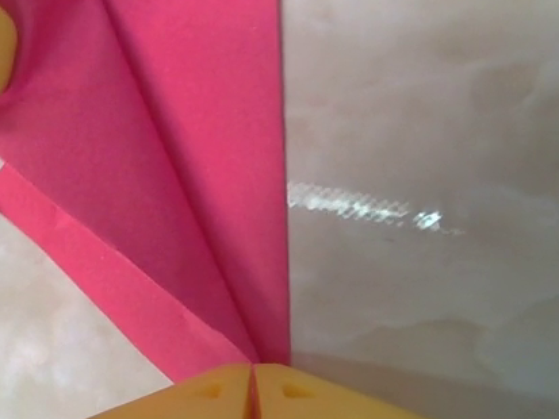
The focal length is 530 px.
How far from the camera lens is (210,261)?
0.101m

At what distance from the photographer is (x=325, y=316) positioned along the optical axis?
9.4cm

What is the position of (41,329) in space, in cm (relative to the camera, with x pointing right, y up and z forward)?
(-5.4, -2.7, 11.9)

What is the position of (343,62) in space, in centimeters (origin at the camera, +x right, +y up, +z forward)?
(1.1, 2.5, 9.1)

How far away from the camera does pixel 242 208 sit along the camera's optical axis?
9.8 centimetres

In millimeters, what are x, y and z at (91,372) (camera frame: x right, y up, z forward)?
(-41, -35, 114)

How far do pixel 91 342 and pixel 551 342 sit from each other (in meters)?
0.088

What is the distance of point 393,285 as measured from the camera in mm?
89

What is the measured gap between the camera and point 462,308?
3.35 inches

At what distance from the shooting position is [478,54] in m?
0.083

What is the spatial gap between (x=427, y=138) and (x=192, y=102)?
0.044 metres

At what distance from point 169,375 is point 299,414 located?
0.138ft

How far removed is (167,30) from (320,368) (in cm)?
6.9

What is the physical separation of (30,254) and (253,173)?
2.36 inches

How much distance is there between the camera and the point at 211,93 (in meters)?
0.099

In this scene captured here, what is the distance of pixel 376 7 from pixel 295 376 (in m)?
0.062

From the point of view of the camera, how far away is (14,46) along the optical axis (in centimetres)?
9.1

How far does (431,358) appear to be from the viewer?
0.087 meters
